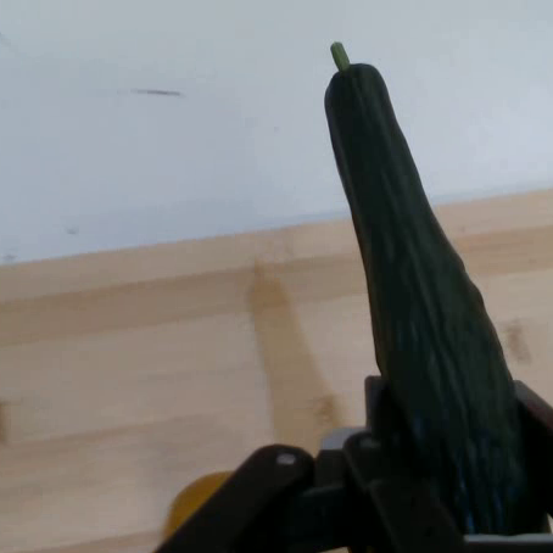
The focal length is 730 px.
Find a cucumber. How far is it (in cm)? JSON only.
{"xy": [439, 352], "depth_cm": 16.1}
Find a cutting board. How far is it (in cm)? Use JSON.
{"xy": [98, 380], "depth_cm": 35.1}
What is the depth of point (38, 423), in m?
0.342
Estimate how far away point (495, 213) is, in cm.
39.2
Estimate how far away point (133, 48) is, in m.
0.445
